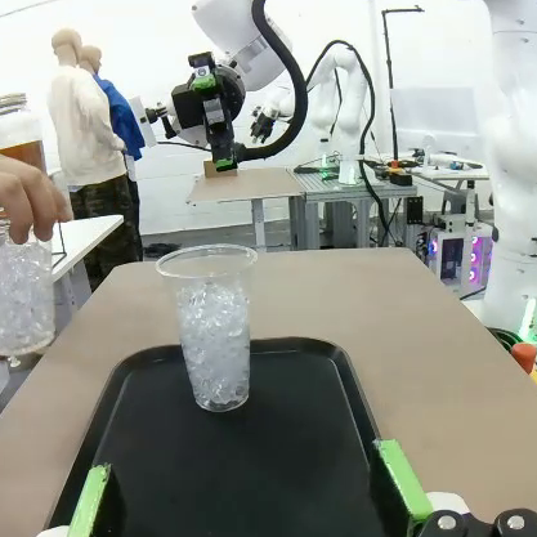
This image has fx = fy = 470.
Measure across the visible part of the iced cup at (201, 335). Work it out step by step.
Actual size ~ 15.9 cm
Edge pixels: (198, 404), (207, 244)
Size in pixels = sqrt((207 - 198)**2 + (404 - 244)**2) = 160 px
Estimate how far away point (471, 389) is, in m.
0.448
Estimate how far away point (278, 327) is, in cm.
61.6
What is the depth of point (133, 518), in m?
0.336
